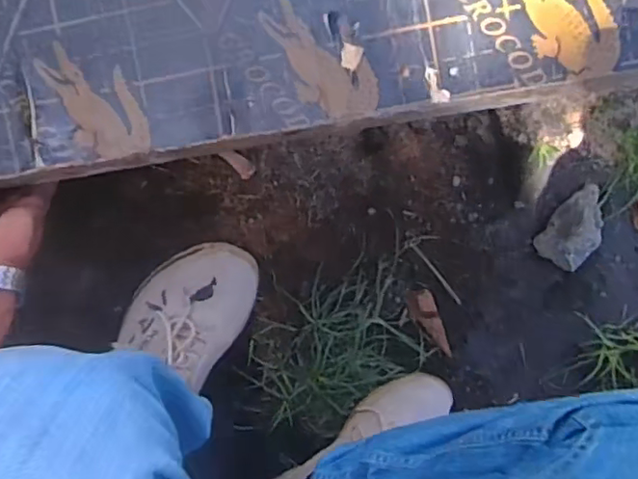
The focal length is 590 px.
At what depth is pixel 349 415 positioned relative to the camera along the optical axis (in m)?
0.724

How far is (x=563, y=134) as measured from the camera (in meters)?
0.681

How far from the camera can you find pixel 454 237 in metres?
0.713

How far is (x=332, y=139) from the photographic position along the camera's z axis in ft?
2.227

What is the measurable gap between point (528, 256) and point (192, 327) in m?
0.409

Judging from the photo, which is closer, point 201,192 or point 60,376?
point 60,376

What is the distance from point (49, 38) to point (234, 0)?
0.480 feet

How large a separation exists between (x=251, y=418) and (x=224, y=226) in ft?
0.749

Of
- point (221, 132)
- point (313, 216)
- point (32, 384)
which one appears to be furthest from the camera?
point (313, 216)

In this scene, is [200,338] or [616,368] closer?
[200,338]

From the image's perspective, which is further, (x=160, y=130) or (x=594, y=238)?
(x=594, y=238)

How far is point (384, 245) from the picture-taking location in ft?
2.320

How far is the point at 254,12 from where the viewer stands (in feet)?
1.446

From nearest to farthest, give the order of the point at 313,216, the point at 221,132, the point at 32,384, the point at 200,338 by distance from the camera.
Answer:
the point at 32,384
the point at 221,132
the point at 200,338
the point at 313,216

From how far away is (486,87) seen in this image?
0.426 m

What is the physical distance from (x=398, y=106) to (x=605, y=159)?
372 mm

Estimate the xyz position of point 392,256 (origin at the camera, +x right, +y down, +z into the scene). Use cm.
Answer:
(9.1, 2.2, 71.0)

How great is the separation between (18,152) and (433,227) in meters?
0.443

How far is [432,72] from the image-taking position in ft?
1.397

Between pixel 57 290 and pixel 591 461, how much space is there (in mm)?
555

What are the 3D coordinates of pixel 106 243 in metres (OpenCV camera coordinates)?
(-0.234, 0.005, 0.672)

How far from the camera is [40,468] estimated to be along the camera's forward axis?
7.50 inches

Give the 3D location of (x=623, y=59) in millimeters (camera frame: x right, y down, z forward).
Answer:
(219, -129, 413)
